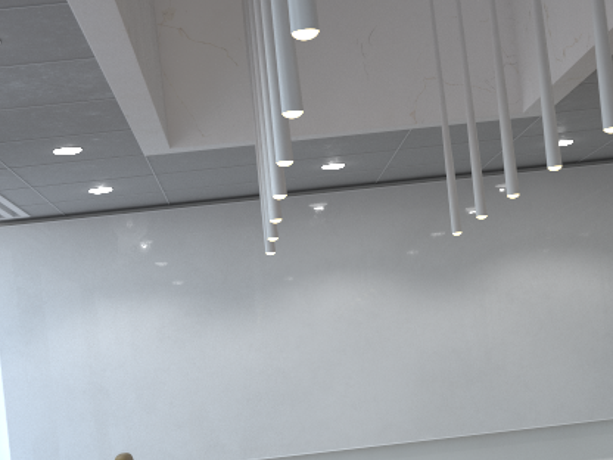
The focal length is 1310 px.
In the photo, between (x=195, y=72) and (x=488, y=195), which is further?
(x=488, y=195)

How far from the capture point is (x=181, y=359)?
40.7 feet

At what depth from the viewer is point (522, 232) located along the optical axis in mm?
12665

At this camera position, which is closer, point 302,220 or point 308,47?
point 308,47

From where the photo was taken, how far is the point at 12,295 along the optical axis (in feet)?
40.7

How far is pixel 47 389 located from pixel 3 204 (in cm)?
196

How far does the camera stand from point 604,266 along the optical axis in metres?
12.7

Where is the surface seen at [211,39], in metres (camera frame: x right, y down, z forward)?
(-0.69, -1.38, 9.68)

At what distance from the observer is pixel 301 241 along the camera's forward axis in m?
12.6

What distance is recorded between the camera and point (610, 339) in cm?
1258

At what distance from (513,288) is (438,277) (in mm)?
737

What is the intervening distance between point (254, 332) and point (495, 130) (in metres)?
3.33

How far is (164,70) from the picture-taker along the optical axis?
9.65 m

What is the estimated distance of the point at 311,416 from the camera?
1239cm

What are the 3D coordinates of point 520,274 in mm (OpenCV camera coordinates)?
(2072, 436, 12621)

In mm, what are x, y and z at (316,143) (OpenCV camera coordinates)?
(74, -656, 10143)

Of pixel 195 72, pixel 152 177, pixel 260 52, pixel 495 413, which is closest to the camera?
pixel 260 52

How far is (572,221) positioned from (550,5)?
4.38 m

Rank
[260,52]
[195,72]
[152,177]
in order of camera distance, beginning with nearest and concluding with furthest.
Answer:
[260,52] → [195,72] → [152,177]

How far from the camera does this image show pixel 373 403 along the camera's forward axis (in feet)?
40.8

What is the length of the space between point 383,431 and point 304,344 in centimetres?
113

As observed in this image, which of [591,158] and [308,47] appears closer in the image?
[308,47]

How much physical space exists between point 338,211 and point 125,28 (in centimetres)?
648
